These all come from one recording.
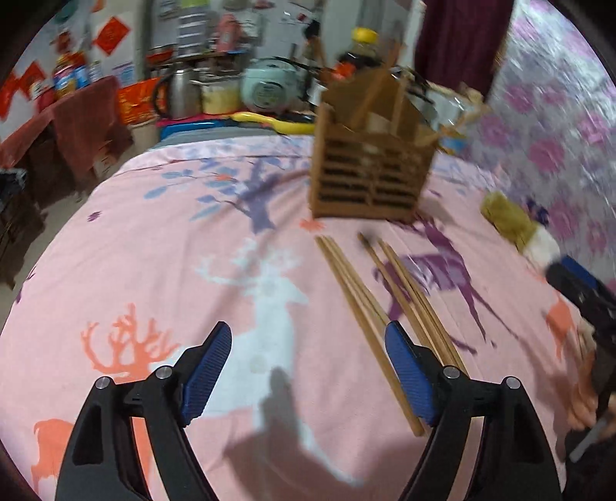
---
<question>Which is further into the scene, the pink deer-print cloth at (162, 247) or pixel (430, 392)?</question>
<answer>the pink deer-print cloth at (162, 247)</answer>
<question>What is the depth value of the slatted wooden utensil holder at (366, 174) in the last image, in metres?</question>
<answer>0.258 m</answer>
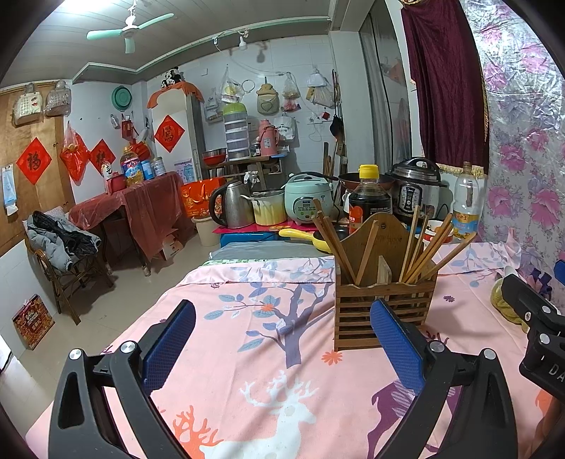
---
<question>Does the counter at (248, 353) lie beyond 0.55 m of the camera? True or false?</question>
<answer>false</answer>
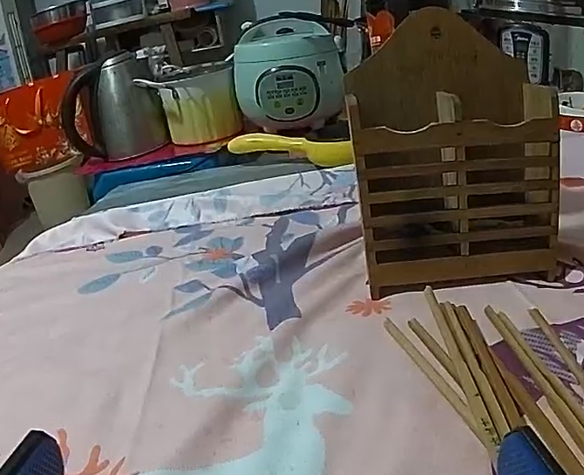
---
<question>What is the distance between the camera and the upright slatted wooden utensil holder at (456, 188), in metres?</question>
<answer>0.350 m</answer>
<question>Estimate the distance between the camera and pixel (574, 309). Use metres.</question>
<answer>0.316 m</answer>
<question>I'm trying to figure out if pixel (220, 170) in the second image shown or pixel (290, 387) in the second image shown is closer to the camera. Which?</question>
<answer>pixel (290, 387) in the second image shown</answer>
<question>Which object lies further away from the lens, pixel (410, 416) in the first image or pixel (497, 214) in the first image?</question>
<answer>pixel (497, 214) in the first image</answer>
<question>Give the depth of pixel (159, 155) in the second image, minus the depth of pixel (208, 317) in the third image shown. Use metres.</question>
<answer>1.732 m</answer>
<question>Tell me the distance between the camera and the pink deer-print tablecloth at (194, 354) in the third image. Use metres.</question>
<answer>0.331 m</answer>
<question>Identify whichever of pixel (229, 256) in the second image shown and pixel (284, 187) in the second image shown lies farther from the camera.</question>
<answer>pixel (284, 187) in the second image shown</answer>
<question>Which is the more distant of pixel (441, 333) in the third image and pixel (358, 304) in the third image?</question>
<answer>pixel (358, 304) in the third image</answer>
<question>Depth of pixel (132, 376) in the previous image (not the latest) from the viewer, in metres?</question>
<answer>0.049 m</answer>
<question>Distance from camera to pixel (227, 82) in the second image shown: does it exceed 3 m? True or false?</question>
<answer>false</answer>
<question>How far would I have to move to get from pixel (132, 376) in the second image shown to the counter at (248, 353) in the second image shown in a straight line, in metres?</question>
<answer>0.290 m</answer>
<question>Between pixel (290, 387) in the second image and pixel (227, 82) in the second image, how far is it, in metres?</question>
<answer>2.765 m</answer>
